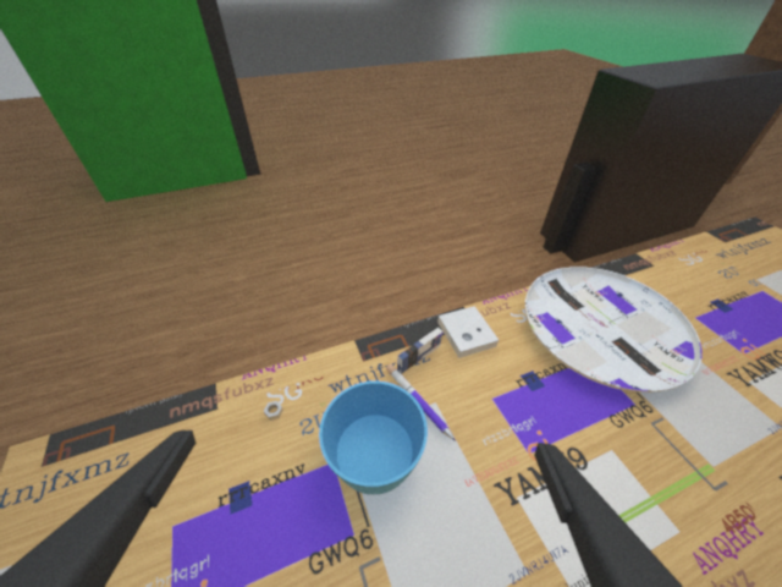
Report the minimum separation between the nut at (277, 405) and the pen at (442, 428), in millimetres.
142 mm

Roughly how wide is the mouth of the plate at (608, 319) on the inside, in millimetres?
238 mm

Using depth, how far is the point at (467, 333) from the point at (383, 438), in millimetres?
195 mm

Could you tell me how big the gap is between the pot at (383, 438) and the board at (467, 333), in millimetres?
125 mm

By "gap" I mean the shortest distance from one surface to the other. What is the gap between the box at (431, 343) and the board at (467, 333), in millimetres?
16 mm

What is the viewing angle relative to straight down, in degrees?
46 degrees

